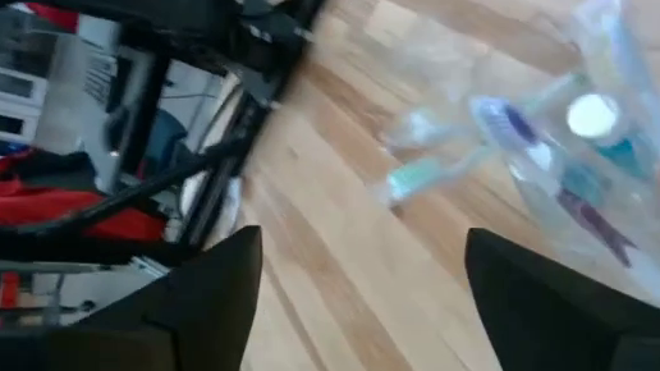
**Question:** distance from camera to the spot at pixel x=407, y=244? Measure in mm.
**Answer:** 393 millimeters

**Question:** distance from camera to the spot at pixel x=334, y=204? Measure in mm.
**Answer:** 480 millimeters

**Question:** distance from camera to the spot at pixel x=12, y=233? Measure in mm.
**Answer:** 534 millimeters

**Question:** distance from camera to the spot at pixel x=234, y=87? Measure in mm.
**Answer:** 711 millimeters

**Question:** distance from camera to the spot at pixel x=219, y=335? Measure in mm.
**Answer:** 77 millimeters

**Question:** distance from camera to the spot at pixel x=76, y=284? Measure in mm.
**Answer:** 4008 millimeters

